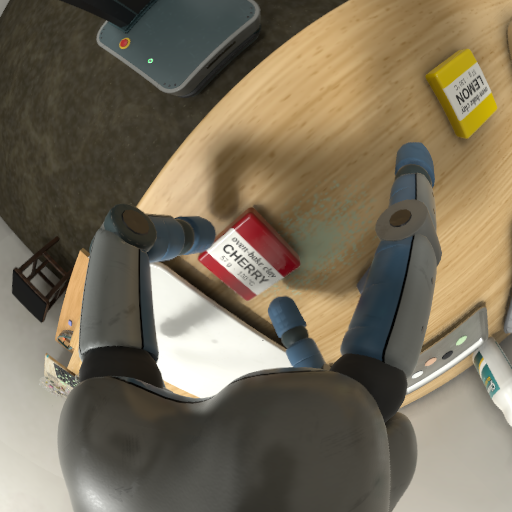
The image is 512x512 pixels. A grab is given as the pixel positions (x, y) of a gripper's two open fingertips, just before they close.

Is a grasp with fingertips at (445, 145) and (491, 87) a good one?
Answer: Yes

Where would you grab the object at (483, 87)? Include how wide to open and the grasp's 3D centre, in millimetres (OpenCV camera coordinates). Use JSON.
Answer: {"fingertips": [[435, 47], [479, 133]], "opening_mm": 77, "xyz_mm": [153, -123, 94]}

